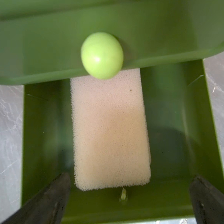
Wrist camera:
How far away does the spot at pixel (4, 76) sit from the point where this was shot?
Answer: Approx. 107 mm
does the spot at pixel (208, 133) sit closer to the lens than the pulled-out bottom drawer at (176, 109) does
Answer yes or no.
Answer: Yes
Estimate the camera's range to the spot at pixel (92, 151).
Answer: Approx. 124 mm
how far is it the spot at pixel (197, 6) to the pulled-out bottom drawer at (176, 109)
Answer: Approx. 135 mm
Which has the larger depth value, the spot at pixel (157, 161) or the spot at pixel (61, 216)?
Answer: The spot at pixel (157, 161)
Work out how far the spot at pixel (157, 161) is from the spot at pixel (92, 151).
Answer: Approx. 94 mm
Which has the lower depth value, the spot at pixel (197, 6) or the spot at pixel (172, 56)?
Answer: The spot at pixel (197, 6)
